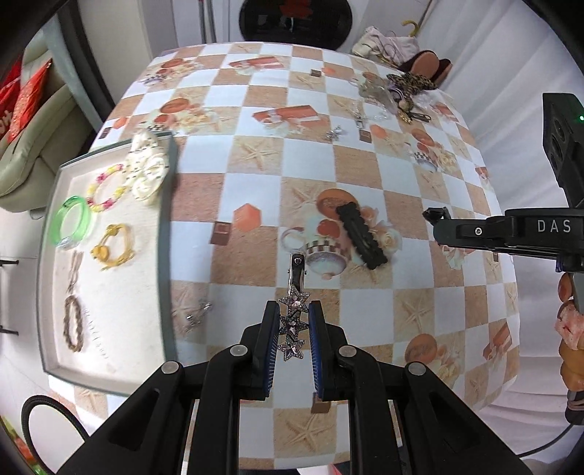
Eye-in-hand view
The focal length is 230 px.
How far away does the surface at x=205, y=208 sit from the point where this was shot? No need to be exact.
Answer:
Around 23 centimetres.
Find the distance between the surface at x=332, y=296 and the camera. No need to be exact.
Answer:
Around 23 centimetres.
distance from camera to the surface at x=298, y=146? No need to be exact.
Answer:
Around 27 centimetres.
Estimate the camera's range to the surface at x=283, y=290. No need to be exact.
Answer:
Around 22 centimetres.
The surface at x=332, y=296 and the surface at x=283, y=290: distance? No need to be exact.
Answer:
Around 5 centimetres.
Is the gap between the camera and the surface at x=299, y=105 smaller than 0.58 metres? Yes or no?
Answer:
Yes.
